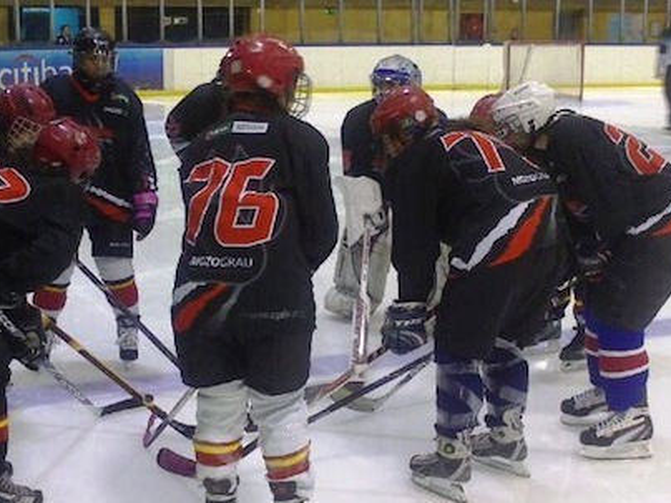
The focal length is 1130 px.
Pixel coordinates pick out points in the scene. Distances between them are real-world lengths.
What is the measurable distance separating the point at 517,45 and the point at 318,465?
11.8m

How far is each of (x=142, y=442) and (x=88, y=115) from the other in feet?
3.42

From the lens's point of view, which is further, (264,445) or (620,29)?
(620,29)

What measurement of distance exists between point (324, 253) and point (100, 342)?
67.5 inches

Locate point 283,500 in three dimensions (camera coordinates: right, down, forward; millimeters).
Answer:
(-97, 460, 2090)

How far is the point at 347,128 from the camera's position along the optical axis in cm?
359

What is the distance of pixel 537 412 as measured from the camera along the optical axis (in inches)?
119

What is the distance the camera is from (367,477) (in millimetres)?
2520

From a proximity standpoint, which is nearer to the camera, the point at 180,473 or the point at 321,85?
the point at 180,473

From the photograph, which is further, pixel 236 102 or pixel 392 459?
pixel 392 459

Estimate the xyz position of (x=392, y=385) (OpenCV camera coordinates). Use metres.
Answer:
(0.16, 0.38, 3.19)

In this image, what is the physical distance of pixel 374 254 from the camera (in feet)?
12.1

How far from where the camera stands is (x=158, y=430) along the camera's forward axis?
2.64m

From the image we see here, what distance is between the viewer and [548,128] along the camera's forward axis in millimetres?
2583

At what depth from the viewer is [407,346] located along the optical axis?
236cm

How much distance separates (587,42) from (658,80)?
1.21 meters

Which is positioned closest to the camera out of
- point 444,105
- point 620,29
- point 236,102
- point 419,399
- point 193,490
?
point 236,102

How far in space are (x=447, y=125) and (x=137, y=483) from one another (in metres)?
1.04

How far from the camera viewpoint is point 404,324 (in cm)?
233

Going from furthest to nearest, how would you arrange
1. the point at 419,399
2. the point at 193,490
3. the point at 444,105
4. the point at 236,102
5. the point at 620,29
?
the point at 620,29
the point at 444,105
the point at 419,399
the point at 193,490
the point at 236,102

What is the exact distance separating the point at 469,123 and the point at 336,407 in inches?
28.6

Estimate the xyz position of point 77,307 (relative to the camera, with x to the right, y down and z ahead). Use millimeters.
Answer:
(-908, 199, 3955)

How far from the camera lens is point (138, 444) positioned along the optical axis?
105 inches
